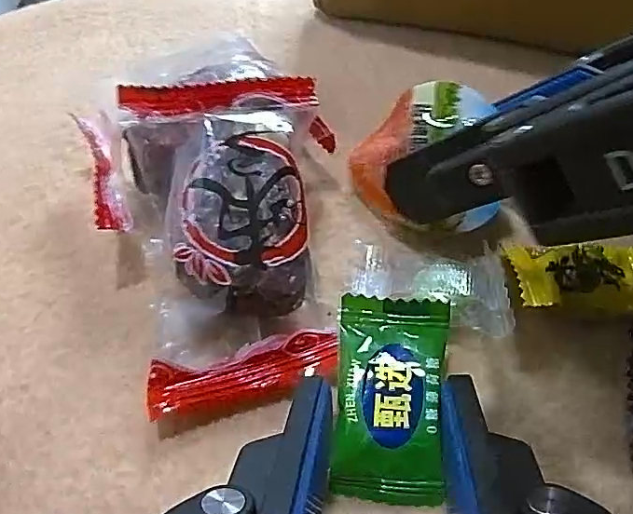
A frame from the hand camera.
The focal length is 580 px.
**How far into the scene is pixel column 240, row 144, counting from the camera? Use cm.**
13.4

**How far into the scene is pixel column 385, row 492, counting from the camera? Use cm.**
11.3

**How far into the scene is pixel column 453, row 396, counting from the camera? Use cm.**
10.9

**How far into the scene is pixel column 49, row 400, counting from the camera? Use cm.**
13.1

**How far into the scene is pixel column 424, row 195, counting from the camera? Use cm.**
13.9

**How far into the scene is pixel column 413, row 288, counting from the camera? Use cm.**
14.6

